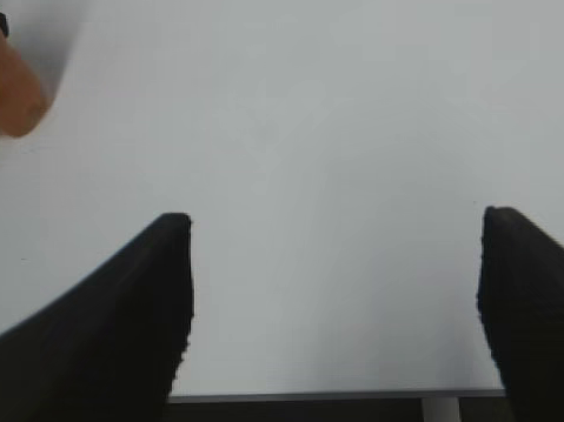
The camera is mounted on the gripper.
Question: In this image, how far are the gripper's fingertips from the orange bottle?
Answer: From the end effector fingertips to the orange bottle it is 397mm.

